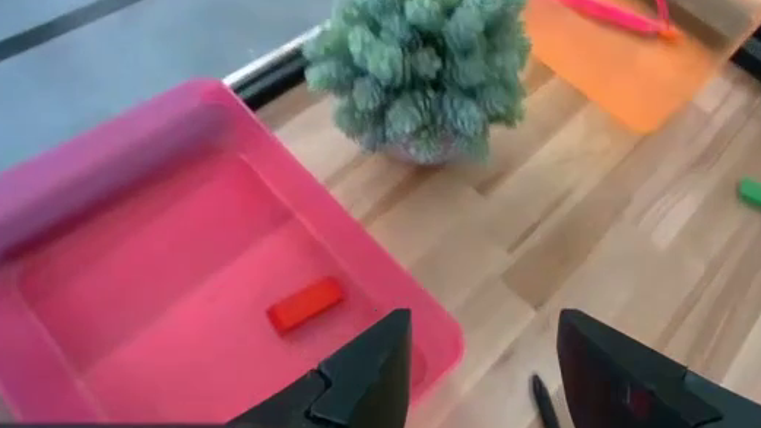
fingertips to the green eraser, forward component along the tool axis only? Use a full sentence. Along the tool axis, the green eraser sits beyond the tool tip by 32.3 centimeters.
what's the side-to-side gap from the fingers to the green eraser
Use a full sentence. The horizontal offset in the image from the tool tip to the green eraser is 26.8 centimeters right.
